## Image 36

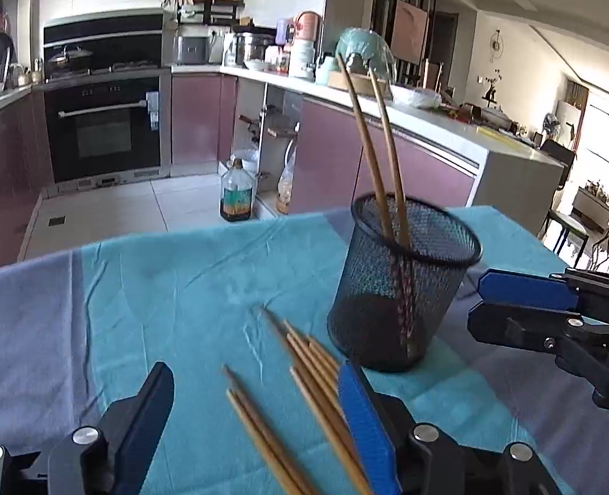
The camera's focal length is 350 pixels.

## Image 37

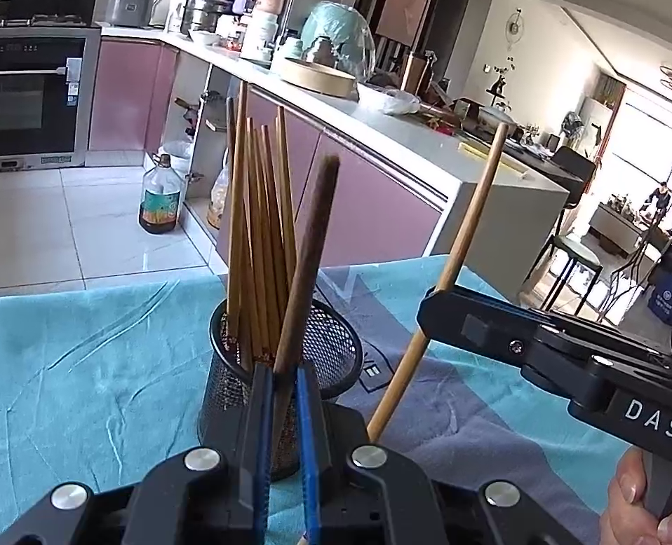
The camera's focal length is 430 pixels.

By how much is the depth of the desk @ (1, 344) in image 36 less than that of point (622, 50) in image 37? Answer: 356.5 centimeters.
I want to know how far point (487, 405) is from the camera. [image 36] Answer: 21.4 centimeters.
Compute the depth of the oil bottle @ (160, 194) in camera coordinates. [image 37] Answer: 163.1 centimeters.
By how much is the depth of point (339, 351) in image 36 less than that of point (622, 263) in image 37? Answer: 348.8 centimeters.
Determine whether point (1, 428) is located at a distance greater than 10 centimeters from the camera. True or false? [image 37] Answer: True.
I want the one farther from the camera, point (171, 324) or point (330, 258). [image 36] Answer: Point (330, 258).
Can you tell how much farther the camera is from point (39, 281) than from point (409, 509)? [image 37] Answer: 115.7 centimeters.
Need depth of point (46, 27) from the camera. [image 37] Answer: 143.7 centimeters.
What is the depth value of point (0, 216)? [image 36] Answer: 95.4 centimeters.
